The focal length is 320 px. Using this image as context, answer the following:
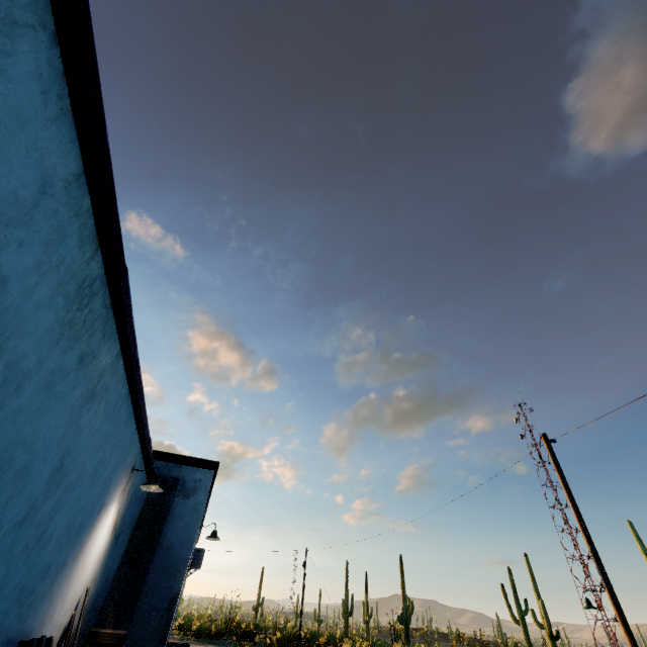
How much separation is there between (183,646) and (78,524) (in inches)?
314

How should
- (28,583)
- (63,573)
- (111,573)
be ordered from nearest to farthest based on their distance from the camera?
(28,583), (63,573), (111,573)

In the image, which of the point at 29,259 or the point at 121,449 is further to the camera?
the point at 121,449

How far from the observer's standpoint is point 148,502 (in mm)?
8953

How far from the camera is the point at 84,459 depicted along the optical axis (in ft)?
13.9

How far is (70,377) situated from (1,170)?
2.16m

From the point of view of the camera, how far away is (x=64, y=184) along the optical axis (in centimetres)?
249

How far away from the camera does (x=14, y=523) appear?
308cm

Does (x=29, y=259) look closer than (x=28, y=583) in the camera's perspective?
Yes

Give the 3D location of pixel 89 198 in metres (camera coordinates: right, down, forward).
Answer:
(-2.06, -1.10, 2.85)

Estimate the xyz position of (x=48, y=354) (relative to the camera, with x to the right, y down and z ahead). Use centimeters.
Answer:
(-245, 27, 287)

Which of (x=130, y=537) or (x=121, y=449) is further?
(x=130, y=537)

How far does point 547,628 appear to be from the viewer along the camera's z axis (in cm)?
3097

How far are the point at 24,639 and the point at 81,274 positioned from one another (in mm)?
4656

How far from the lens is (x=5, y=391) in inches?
97.7

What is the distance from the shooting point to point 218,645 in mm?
29891

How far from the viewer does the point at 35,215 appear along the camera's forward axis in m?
2.30

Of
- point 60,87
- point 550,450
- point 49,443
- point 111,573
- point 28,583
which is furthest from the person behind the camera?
point 550,450

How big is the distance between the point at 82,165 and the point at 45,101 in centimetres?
56

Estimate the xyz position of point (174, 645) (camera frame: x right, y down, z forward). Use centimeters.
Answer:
(-420, 907, 912)

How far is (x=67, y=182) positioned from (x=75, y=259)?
0.68 meters

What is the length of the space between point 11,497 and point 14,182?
9.05 feet

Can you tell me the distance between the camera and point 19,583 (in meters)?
3.49
